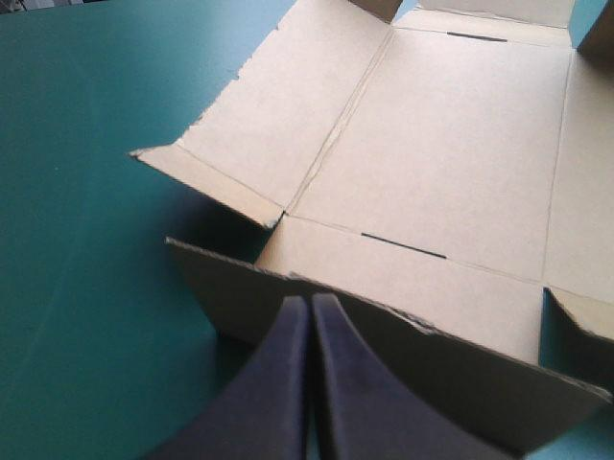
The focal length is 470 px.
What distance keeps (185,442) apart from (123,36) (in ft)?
1.96

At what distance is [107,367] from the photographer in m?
0.28

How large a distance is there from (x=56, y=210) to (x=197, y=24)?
0.32 m

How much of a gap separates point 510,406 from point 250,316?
0.413 feet

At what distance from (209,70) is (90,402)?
0.36 m

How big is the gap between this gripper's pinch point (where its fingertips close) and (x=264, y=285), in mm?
92

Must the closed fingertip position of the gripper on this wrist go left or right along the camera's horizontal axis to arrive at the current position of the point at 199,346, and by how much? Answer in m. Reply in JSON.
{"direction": "left", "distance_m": 0.064}

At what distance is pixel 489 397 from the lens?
0.668 feet

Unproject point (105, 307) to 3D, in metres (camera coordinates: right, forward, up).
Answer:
(-0.127, 0.306, -0.065)

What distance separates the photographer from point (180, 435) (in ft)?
0.21

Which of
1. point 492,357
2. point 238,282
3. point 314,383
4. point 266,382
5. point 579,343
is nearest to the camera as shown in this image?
point 266,382

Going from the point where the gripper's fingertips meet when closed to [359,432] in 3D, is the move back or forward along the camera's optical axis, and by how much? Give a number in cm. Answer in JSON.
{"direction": "back", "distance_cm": 5.7}

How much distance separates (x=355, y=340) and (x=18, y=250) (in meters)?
0.33

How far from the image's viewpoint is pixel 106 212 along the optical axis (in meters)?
0.37

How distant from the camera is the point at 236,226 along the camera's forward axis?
13.78 inches

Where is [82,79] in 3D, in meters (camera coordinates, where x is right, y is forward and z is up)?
(-0.235, 0.508, 0.136)

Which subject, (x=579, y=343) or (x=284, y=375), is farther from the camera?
(x=579, y=343)

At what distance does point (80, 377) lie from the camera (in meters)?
0.27

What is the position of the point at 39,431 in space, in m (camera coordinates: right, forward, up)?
(-0.139, 0.253, -0.120)

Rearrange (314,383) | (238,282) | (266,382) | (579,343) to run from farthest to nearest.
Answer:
1. (579,343)
2. (238,282)
3. (314,383)
4. (266,382)

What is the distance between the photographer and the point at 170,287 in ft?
1.03

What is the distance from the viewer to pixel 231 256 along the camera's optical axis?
0.33 meters

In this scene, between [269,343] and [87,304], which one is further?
[87,304]

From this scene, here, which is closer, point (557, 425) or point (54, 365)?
point (557, 425)

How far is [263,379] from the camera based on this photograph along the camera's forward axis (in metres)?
0.08

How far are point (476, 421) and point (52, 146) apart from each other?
0.40 metres

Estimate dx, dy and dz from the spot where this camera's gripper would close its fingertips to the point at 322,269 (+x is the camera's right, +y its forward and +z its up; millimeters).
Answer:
(11, 178, -9)
